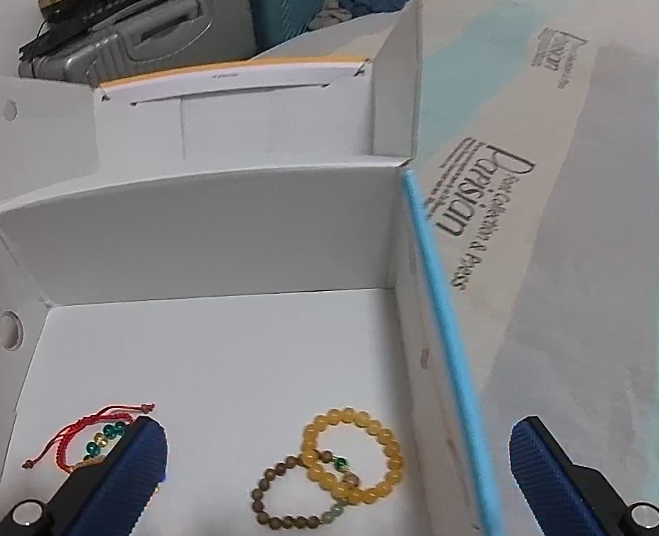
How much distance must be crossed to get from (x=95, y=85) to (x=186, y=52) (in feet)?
0.661

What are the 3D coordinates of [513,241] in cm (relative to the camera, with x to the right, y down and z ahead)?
(18.2, -2.9, 40.5)

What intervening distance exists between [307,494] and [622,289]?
0.345 meters

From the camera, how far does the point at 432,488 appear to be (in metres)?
0.227

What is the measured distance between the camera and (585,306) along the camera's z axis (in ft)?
1.136

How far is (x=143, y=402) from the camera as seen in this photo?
295mm

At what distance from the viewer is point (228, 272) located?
0.345 m

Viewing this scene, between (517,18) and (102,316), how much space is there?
1.037 metres

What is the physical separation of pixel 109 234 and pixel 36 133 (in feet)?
0.550

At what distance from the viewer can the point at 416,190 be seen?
26.4 cm

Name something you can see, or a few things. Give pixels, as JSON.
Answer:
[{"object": "multicoloured bead bracelet", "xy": [102, 437]}]

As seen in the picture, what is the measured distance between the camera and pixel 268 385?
30.4 cm

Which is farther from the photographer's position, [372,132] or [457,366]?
[372,132]

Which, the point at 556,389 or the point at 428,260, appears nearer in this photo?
the point at 428,260

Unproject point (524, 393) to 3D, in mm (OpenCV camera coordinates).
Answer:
(144, 91, 291)

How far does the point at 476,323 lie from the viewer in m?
0.337

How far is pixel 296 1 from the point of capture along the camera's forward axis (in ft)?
2.875

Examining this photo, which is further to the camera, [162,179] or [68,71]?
[68,71]
